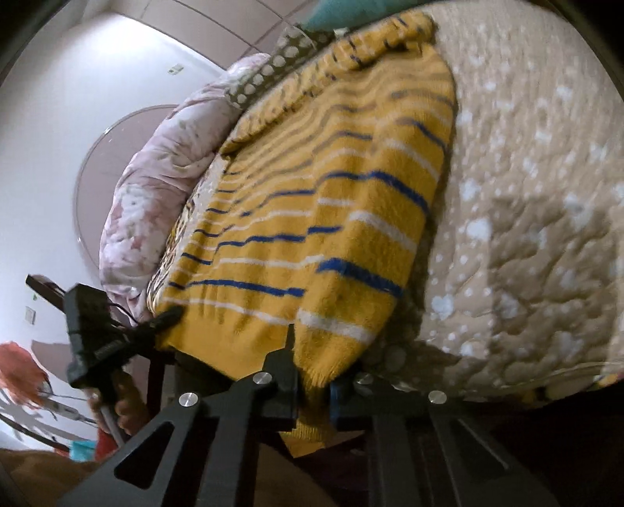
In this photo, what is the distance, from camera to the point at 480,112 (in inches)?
3.76

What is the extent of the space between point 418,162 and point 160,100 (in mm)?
2102

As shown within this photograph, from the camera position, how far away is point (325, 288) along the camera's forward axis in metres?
0.095

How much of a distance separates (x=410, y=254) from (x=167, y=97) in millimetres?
2162

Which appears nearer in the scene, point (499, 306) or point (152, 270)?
point (499, 306)

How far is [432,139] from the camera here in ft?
0.337

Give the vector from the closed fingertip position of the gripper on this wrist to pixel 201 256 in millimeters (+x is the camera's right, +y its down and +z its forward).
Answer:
(-154, -54, 190)

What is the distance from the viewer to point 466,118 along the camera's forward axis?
102mm

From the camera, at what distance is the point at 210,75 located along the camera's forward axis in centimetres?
155.9

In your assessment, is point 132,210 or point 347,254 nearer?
point 347,254

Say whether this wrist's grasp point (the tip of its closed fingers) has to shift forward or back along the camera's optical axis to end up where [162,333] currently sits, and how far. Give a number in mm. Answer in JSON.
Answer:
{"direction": "forward", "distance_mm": 134}

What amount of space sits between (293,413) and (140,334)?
0.265m

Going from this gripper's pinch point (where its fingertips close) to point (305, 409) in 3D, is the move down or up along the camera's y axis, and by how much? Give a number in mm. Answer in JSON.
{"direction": "down", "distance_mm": 24}

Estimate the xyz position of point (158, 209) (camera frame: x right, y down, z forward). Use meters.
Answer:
(-0.485, -0.190, 0.651)

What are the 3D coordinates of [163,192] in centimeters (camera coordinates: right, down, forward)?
(-47.6, -25.0, 66.0)

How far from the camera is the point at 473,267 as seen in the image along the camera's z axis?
86mm

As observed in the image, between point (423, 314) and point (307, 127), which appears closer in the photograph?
point (423, 314)

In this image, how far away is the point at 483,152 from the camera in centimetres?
9.1

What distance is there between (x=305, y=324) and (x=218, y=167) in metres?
0.565

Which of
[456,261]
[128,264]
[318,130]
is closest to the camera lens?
[456,261]

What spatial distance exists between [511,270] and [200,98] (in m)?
0.995

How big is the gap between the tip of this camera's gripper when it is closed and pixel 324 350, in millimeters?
39

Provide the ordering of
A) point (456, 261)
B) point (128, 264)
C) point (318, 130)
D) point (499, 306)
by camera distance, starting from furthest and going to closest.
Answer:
point (128, 264) > point (318, 130) > point (456, 261) > point (499, 306)

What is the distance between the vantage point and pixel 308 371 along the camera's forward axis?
0.296 ft

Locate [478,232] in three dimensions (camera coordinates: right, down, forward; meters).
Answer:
(0.076, -0.016, 0.086)

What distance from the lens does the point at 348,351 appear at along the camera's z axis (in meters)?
0.089

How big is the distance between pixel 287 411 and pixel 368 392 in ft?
0.096
